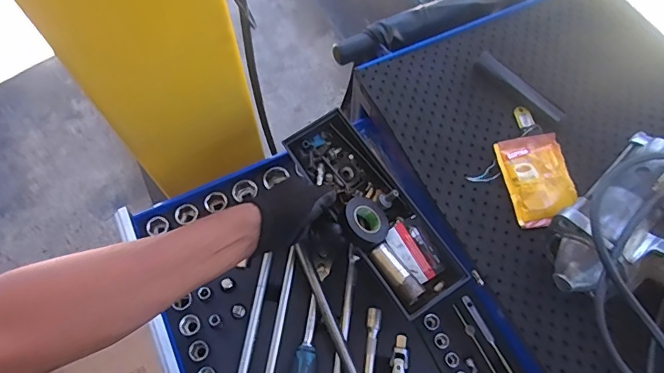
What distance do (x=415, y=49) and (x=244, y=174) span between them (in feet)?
1.048

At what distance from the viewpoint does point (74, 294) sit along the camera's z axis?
0.377 meters

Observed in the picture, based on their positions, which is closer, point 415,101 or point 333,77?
point 415,101

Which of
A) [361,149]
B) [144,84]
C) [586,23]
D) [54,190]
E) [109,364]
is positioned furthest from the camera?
[54,190]

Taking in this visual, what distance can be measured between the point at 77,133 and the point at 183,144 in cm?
114.7

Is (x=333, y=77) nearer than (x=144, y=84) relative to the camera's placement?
No

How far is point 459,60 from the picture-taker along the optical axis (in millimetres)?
679

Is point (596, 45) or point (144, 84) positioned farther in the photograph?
point (596, 45)

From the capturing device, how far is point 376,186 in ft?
2.021

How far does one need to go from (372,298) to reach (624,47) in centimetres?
52.6

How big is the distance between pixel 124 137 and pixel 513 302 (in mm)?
542

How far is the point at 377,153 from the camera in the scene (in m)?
0.712

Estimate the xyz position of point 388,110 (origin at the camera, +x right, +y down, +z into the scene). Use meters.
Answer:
(0.078, -0.106, 0.627)

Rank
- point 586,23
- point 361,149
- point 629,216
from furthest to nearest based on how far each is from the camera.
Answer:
point 586,23, point 361,149, point 629,216

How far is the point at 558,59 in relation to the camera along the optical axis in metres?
0.680

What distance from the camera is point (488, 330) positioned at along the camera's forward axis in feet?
1.910

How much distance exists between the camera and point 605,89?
2.150ft

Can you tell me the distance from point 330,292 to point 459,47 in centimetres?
41.3

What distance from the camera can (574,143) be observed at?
2.019 ft

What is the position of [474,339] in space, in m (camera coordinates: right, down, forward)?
(0.182, 0.195, 0.576)

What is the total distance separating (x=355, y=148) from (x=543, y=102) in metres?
0.270

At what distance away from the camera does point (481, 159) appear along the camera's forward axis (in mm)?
604

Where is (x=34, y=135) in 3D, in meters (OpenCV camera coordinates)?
(-1.101, -0.190, 1.672)
